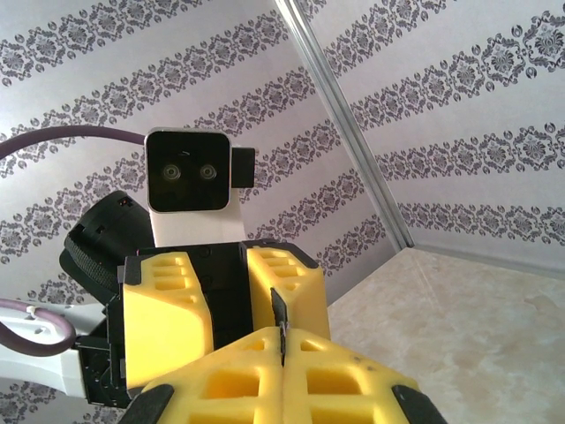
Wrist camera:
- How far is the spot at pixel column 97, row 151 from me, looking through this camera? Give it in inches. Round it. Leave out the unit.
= 27
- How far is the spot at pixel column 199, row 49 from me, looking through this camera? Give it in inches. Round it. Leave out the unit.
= 29
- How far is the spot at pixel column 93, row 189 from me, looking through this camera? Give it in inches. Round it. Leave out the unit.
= 27
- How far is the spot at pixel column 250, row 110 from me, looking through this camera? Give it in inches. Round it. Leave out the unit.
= 30
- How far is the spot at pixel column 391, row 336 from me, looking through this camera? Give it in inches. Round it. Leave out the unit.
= 24
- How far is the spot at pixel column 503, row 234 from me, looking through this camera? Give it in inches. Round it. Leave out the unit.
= 25
